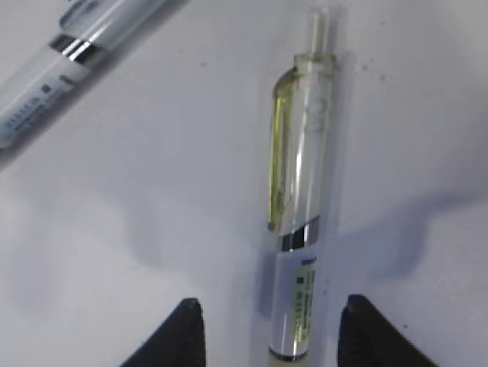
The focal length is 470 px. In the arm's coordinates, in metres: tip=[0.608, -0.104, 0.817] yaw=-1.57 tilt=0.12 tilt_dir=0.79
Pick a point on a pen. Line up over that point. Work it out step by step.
Pen: pixel (95, 26)
Where the gripper would land: (271, 284)
Error right in the image ~ -0.044 m
Error up in the image ~ 0.068 m
Image right, in the arm's axes = (cos(yaw), sin(yaw)) = (cos(-1.57), sin(-1.57)) = (0.001, -1.000)
Image up, in the arm's axes = (-sin(yaw), cos(yaw)) = (1.000, 0.001)
Move = error right * image right + error up * image up = -0.044 * (0.001, -1.000) + 0.068 * (1.000, 0.001) = (0.068, 0.044) m
Goal = tip + move = (0.608, -0.104) + (0.068, 0.044) = (0.676, -0.060) m
Length of the move = sqrt(0.068**2 + 0.044**2) = 0.081 m
Lined up to begin with (within 0.02 m)? 0.081 >= 0.02, so no
